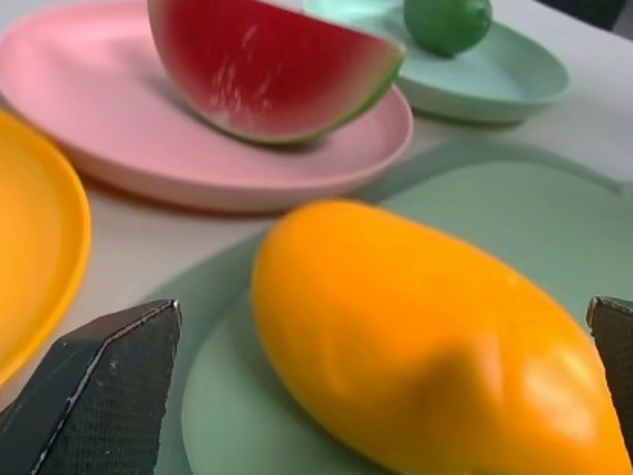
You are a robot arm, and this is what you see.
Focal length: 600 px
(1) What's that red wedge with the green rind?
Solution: A watermelon slice
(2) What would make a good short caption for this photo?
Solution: Fake fruit on colorful plates, seen from a gripper.
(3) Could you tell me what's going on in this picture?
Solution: A gripper's dark jaws are positioned around a shiny orange-yellow toy fruit on a green plate, with other colorful plates, a watermelon wedge and a green fruit behind it.
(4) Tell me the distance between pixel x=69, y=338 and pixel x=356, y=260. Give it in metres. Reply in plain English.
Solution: Somewhere around 0.08 meters.
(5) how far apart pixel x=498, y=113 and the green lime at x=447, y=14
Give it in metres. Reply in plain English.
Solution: ~0.10 meters
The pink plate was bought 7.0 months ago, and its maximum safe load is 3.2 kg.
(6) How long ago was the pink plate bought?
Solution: The pink plate was bought 7.0 months ago.
